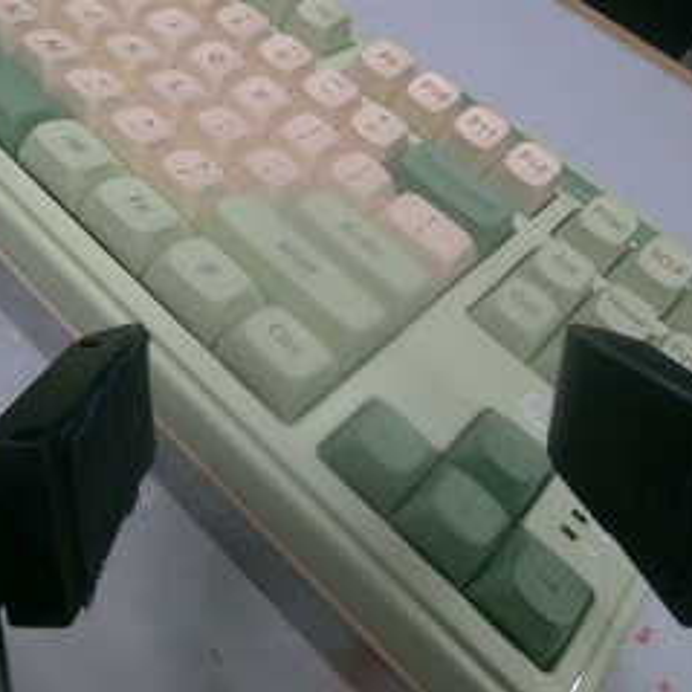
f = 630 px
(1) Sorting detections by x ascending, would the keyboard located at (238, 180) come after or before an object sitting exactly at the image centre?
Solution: before
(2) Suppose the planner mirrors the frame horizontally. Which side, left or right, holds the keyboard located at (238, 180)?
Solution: right
